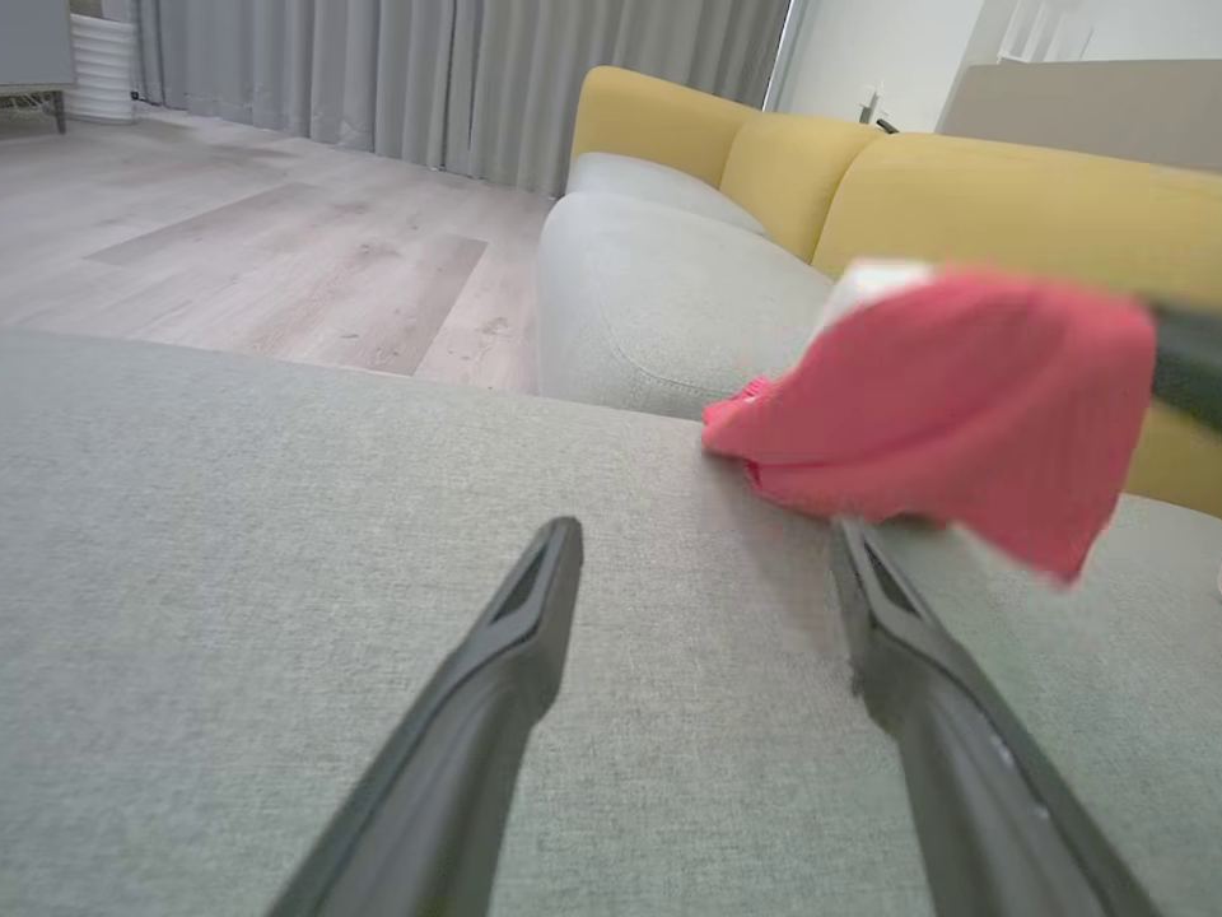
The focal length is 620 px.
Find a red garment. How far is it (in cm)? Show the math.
Pixel: (952, 415)
Edge pixels: (801, 362), (1133, 448)
Size in pixels = √((1133 - 801)² + (448 - 362)²) = 343 px
True size ≈ 10.4 cm
Distance = focal length · true size / size in pixels = 620 · 10.4 / 343 = 18.8 cm
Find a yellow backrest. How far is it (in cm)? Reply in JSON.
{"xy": [1202, 240], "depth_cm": 66.1}
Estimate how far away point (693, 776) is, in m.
0.183
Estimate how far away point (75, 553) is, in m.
0.193
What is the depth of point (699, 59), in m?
3.134
